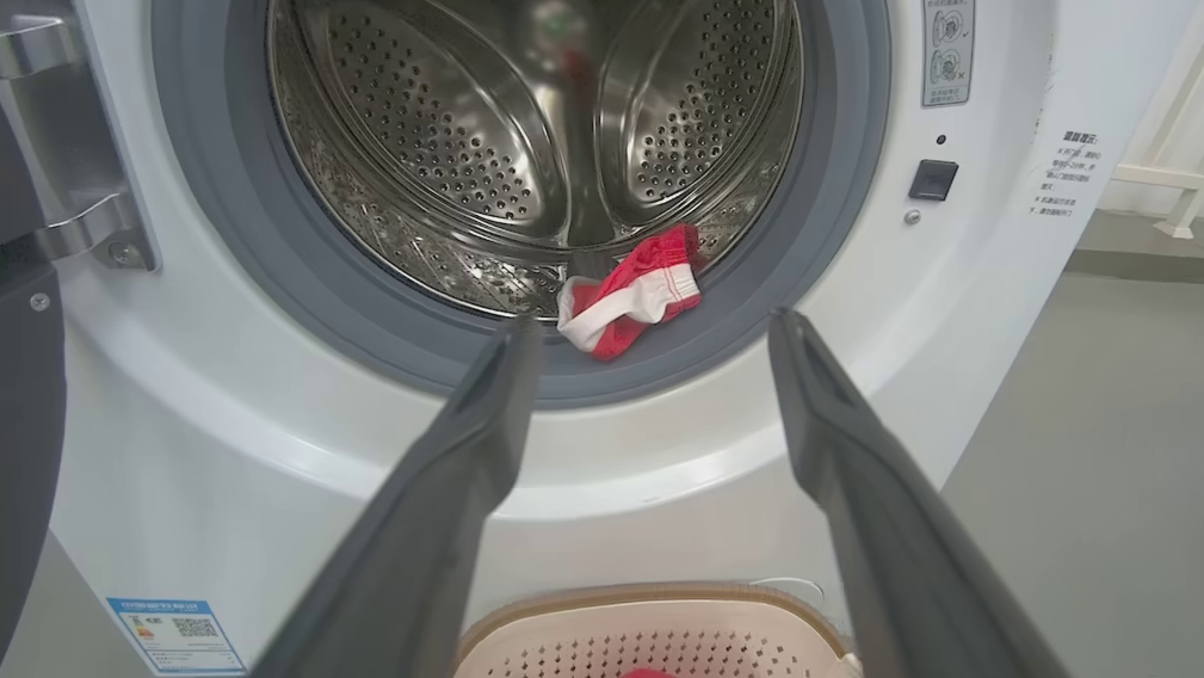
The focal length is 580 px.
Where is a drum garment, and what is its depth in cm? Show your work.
Pixel: (635, 302)
Endpoints: (561, 332), (693, 266)
Span in the image = √((693 − 561)² + (332 − 266)²) = 148 px
True span ≈ 9.8 cm
Distance from the camera = focal length × true span ÷ span in the image = 580 × 9.8 ÷ 148 = 38.4 cm
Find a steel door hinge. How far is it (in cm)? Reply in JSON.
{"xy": [69, 118], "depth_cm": 24.2}
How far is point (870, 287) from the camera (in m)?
0.366
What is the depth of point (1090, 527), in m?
0.771
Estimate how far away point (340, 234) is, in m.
0.377
